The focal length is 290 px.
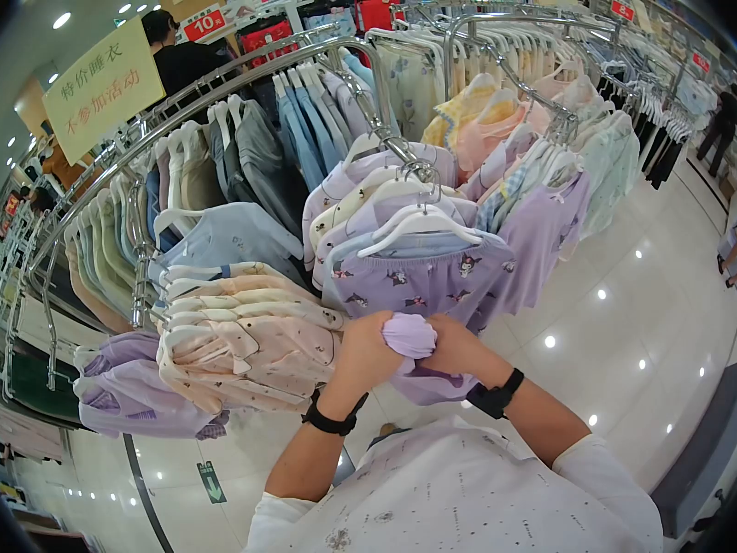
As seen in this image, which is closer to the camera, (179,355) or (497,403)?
(497,403)

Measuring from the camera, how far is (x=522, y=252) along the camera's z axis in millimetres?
683

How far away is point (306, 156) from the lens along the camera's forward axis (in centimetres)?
62.8

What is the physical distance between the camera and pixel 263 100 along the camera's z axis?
55.61 inches

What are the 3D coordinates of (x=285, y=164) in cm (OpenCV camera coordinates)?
(-26.9, -36.2, 84.6)

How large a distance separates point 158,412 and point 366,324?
867 millimetres

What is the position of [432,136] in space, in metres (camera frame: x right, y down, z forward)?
(0.163, -0.351, 0.640)

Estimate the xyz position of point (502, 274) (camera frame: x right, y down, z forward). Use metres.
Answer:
(0.297, -0.001, 0.581)

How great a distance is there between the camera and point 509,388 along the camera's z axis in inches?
13.54

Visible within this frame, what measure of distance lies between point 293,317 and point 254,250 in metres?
0.26

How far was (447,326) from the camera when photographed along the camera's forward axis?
0.42 metres

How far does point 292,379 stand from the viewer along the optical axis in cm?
85.9

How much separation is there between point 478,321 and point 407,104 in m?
0.72

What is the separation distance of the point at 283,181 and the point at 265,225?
272 millimetres

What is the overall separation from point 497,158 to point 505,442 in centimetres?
60.1

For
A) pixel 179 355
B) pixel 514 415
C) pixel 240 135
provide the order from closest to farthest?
pixel 514 415 → pixel 179 355 → pixel 240 135

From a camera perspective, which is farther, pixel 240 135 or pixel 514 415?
pixel 240 135

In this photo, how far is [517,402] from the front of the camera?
0.33 m

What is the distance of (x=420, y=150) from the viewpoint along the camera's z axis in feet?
1.89

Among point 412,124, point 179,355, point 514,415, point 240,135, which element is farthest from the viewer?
point 412,124

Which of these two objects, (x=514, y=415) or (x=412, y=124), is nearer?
(x=514, y=415)

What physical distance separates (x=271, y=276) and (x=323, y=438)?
398 mm

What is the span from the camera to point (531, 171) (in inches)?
20.27
